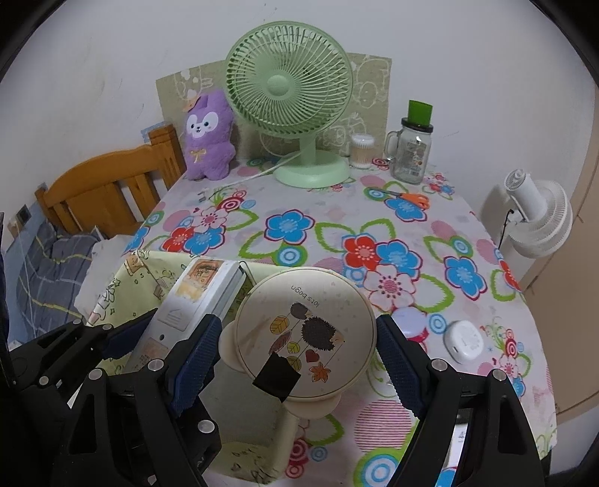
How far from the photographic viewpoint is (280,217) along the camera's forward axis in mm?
383

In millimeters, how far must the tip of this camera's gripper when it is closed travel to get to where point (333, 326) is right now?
24

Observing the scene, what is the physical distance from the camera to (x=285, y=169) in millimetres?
471

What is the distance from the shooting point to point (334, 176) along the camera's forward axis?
1.487ft

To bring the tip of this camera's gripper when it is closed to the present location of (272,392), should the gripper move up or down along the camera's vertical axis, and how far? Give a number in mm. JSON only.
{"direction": "down", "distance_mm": 26}

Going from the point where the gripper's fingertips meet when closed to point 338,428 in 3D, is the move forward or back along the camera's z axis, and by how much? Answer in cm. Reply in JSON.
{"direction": "forward", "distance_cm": 4.0}

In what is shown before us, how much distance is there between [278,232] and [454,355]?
301 millimetres

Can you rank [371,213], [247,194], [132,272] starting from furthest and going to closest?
[247,194] > [371,213] > [132,272]

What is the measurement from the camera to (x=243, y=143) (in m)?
0.549

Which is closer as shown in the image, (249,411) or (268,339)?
(268,339)

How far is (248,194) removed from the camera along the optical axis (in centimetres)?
44.9

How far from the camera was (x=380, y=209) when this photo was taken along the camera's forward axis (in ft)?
1.282

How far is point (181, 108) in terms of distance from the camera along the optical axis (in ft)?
1.517

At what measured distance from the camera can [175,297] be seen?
0.459ft

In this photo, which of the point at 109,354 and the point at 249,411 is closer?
the point at 109,354

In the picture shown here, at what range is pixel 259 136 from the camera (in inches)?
21.05

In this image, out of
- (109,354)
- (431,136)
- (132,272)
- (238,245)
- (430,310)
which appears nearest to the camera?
(109,354)

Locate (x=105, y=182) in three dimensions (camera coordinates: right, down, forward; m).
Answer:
(-0.664, -0.258, 0.561)

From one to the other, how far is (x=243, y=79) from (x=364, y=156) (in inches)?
12.70

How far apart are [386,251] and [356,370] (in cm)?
25.4

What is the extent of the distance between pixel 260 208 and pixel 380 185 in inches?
10.12

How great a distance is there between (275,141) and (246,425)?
0.591 metres

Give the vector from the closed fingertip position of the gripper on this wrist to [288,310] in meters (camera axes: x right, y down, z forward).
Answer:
(-0.006, -0.009, -0.011)

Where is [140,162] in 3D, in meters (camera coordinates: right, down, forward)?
(-0.464, -0.280, 0.527)

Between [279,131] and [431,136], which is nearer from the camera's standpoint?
[279,131]

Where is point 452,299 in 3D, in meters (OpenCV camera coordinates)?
(0.206, 0.057, 0.255)

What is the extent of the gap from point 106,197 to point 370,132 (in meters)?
0.900
